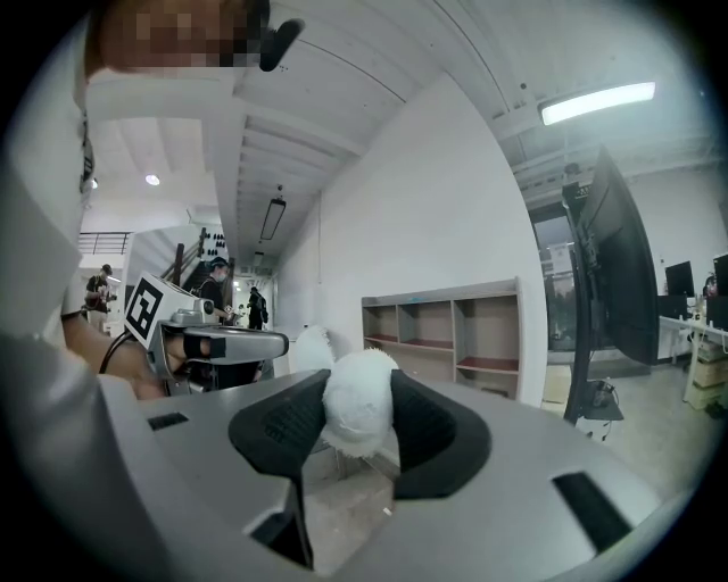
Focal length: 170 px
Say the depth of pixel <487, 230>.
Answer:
0.66 meters.
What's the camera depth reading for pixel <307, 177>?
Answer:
1.95 meters.
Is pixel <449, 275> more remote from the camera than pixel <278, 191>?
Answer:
No.
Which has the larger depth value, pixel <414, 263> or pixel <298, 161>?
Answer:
Pixel <298, 161>.
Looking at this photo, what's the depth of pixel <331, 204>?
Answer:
1.92 meters.
